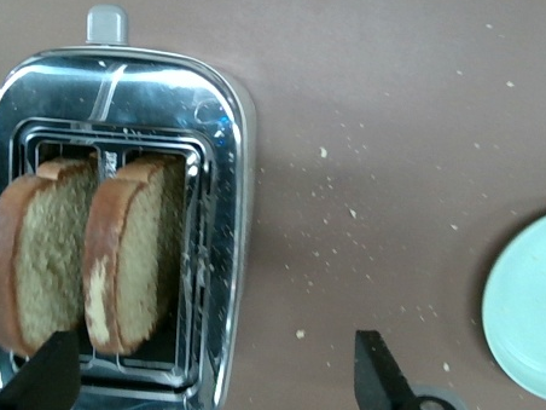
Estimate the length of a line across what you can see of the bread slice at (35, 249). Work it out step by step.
True size ~ 10.5 cm
Endpoints: (25, 356), (45, 162)
Apparent size = sqrt((45 - 25)**2 + (356 - 162)**2) = 195 px
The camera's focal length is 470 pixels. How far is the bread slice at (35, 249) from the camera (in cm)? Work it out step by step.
Depth = focal length * true size / apparent size = 470 * 10.5 / 195 = 25.3 cm
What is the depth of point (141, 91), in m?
0.260
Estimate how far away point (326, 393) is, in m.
0.480
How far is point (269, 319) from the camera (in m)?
0.472
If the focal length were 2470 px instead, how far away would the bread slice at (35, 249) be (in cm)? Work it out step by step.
Depth = focal length * true size / apparent size = 2470 * 10.5 / 195 = 133.0 cm
